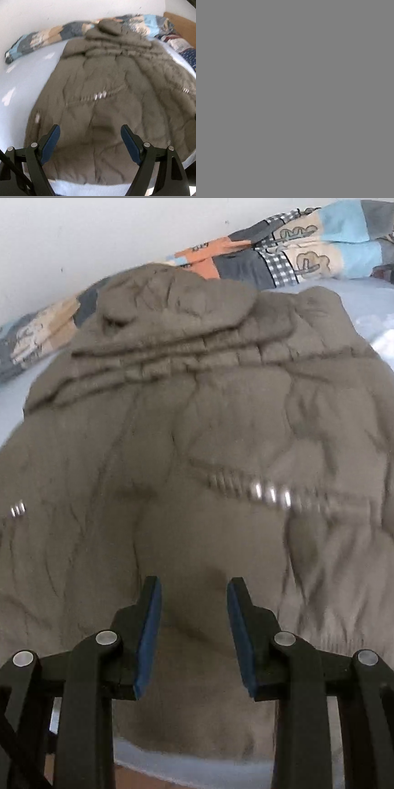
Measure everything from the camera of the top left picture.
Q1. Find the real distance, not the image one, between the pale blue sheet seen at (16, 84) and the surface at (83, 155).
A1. 421 millimetres

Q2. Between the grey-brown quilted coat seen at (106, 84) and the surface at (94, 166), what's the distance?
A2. 160 millimetres

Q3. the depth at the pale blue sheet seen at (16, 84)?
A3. 300 millimetres

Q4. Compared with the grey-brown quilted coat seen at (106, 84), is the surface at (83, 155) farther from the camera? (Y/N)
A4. N

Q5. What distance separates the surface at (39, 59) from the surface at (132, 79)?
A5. 502 millimetres

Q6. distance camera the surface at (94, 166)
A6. 111 millimetres

